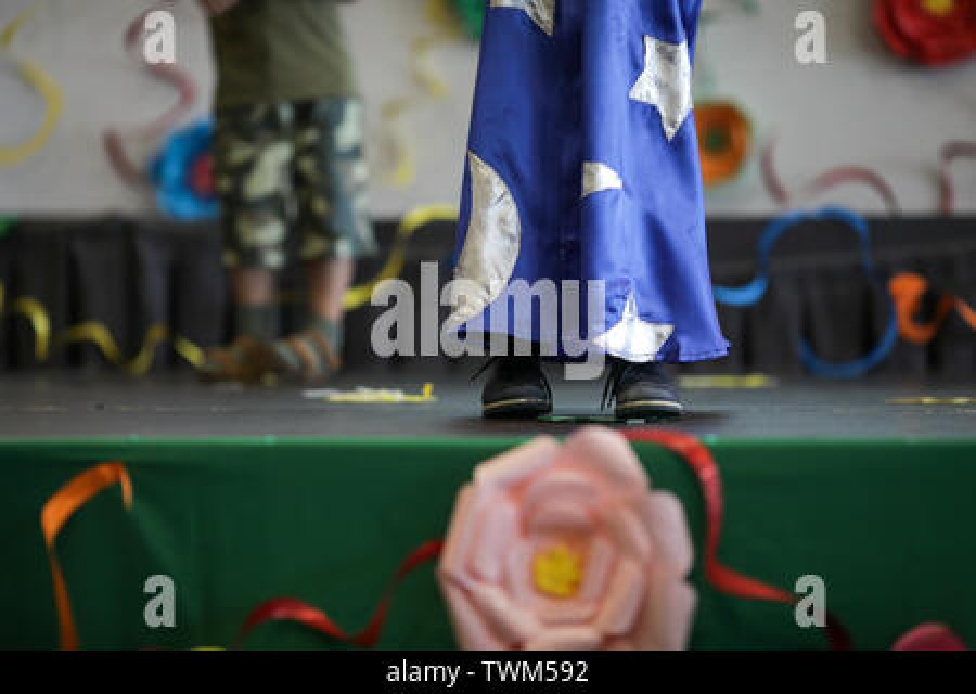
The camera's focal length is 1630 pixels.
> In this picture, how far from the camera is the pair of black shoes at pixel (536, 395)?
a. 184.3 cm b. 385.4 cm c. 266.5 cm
a
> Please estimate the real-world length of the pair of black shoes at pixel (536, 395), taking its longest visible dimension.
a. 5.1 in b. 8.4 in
b
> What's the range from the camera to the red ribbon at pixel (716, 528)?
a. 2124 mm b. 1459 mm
b
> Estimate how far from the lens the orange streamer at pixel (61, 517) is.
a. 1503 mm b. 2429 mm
a
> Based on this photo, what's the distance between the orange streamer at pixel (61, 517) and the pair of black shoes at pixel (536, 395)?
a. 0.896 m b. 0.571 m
b
